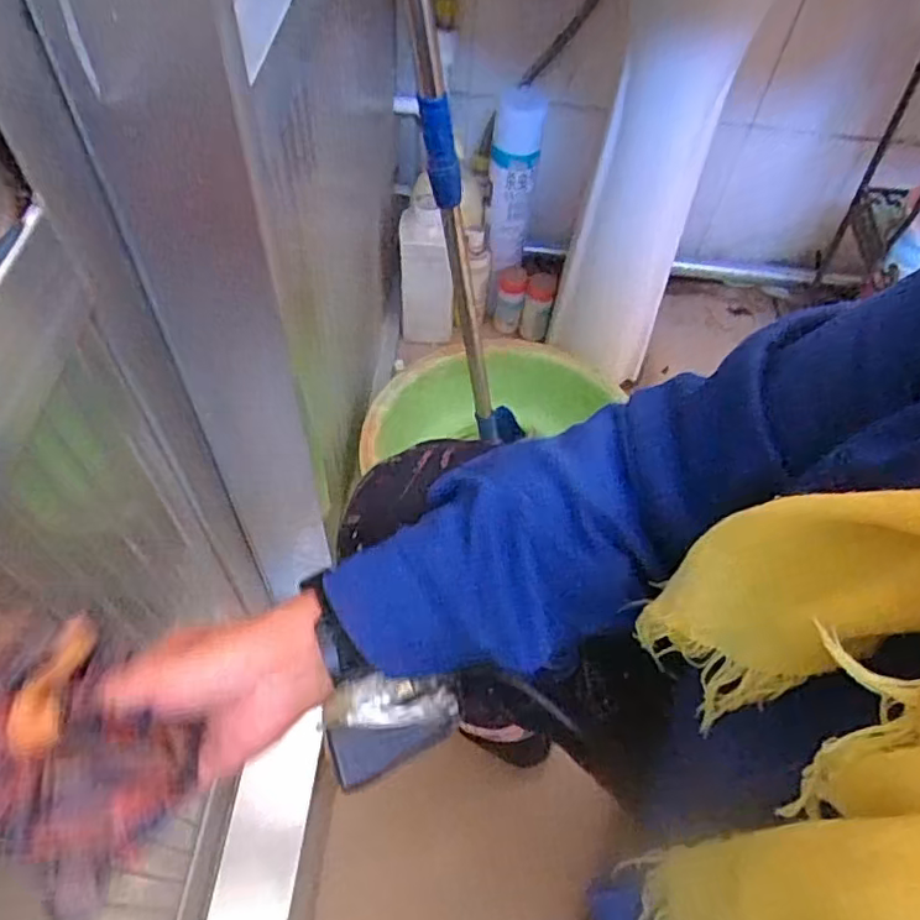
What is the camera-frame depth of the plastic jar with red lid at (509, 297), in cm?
109.9
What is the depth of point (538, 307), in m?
1.10
